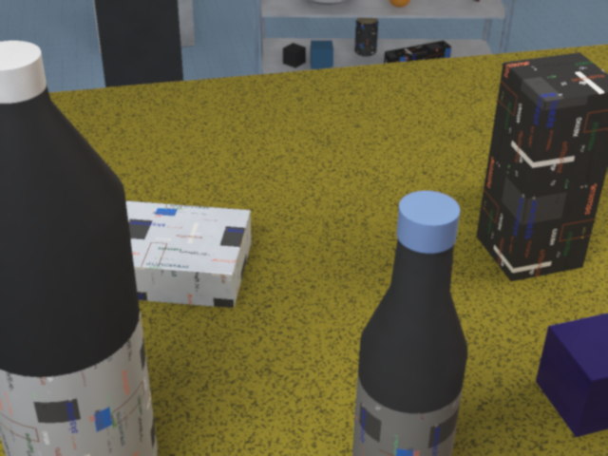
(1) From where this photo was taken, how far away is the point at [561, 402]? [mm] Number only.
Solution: 639
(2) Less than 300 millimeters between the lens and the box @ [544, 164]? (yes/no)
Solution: no
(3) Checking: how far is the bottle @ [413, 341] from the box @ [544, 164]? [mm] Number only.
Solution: 284
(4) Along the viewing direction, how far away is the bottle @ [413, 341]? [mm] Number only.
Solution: 473
